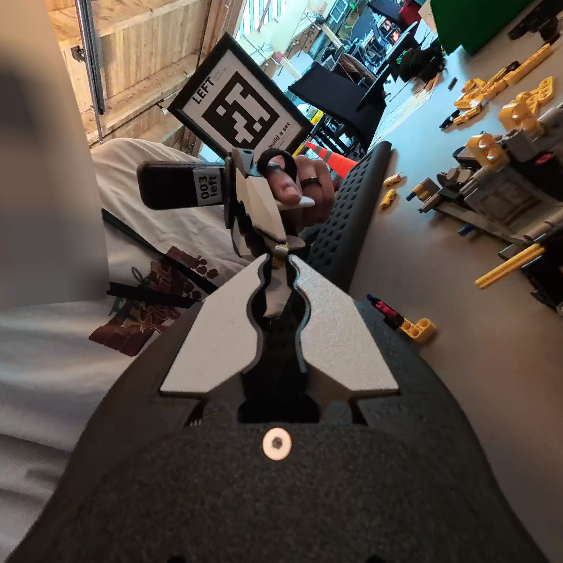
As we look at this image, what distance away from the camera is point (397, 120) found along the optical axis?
47.3cm

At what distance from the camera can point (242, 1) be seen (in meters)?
3.751

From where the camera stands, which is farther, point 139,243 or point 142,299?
point 139,243

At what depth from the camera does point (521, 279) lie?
12.7 centimetres

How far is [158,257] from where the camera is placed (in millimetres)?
324

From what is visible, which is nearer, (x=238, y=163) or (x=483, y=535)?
(x=483, y=535)

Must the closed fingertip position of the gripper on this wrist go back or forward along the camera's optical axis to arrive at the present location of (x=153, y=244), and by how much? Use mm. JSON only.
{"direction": "forward", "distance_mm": 174}

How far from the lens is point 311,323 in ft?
0.279

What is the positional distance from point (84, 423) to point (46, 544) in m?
0.258

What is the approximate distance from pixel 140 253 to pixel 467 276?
349mm

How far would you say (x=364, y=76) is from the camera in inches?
108.35

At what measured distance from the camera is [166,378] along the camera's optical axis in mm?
67

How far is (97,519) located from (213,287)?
0.292m

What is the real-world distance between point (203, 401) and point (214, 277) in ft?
0.995

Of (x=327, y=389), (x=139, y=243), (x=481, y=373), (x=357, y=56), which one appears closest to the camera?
(x=327, y=389)

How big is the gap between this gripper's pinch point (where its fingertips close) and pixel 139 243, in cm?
25.4

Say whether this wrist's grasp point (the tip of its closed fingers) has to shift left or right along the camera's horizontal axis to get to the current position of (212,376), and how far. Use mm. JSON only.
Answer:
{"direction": "left", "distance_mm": 19}

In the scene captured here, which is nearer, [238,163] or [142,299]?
[238,163]

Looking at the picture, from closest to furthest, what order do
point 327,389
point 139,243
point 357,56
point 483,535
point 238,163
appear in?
point 483,535, point 327,389, point 238,163, point 139,243, point 357,56

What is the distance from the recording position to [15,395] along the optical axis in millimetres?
213

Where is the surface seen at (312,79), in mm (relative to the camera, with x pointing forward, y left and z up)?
(1260, -165, 1077)

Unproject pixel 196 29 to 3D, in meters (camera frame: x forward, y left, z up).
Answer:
(3.982, 1.426, 4.244)

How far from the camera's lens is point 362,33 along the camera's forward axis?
4.365 meters

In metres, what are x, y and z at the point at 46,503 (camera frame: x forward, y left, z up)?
(0.201, 0.200, -0.189)

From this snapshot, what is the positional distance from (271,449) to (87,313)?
30.2 cm

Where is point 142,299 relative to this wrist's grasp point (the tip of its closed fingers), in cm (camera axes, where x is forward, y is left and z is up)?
(13.9, 17.1, -3.8)

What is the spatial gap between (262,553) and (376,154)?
0.453m
